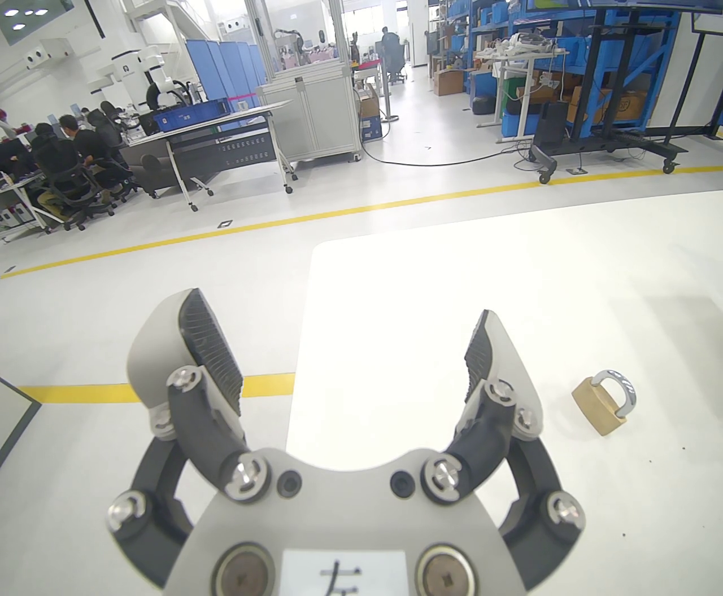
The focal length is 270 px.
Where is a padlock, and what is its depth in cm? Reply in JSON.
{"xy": [591, 396], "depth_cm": 23.5}
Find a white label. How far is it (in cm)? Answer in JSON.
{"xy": [365, 565], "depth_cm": 4.7}
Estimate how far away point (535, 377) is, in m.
0.280
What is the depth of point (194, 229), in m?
2.488
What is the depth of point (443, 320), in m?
0.352
